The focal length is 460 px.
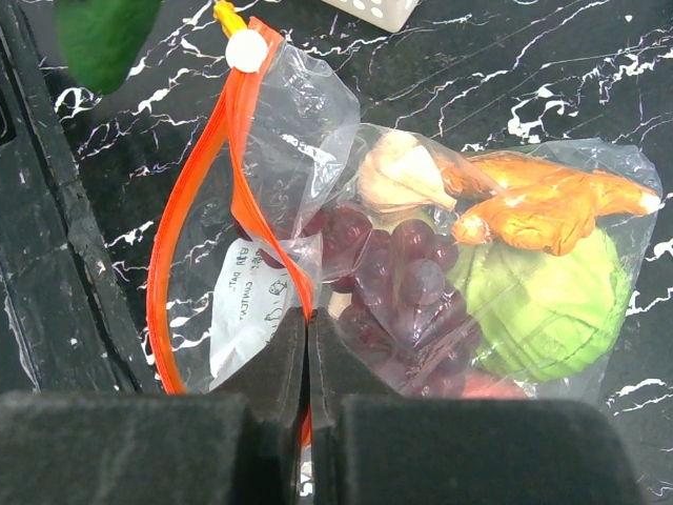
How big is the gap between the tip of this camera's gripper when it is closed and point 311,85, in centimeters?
9.5

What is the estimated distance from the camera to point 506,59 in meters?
0.33

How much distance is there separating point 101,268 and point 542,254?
1.035 feet

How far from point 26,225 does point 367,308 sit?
0.32 metres

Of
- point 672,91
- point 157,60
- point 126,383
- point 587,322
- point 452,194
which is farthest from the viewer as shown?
point 157,60

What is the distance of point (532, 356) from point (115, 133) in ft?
1.13

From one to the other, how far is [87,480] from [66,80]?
1.446 ft

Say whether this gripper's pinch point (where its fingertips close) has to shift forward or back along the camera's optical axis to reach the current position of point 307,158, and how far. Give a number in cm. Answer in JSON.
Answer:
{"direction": "forward", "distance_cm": 2.9}

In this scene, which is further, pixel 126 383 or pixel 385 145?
pixel 126 383

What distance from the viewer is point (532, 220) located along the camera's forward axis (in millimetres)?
211

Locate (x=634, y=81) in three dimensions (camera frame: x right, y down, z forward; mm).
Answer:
(198, -114, 313)

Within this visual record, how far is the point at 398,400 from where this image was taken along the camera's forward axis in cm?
3.5

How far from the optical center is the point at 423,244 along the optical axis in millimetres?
213

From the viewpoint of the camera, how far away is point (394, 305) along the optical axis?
0.694 ft

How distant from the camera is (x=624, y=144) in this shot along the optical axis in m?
0.31

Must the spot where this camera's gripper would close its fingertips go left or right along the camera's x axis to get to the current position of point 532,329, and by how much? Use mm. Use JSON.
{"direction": "right", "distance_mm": 97}

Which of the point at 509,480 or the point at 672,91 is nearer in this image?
the point at 509,480

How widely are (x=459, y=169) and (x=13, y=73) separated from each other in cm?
39.8

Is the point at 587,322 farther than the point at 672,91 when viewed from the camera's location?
No

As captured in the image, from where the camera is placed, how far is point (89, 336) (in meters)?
0.35

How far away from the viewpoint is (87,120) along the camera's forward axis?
0.37 meters

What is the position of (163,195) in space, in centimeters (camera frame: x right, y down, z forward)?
(-13.6, -4.5, 35.1)

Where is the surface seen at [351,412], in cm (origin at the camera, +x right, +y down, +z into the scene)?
(0.1, 1.2, 3.4)

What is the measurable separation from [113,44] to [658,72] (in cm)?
33.3

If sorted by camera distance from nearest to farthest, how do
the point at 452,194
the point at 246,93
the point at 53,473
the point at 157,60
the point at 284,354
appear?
the point at 53,473 → the point at 284,354 → the point at 246,93 → the point at 452,194 → the point at 157,60

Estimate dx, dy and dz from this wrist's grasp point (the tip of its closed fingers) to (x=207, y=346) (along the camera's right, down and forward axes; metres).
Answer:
(-0.085, 0.049, 0.181)

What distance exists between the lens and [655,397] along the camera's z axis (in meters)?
0.29
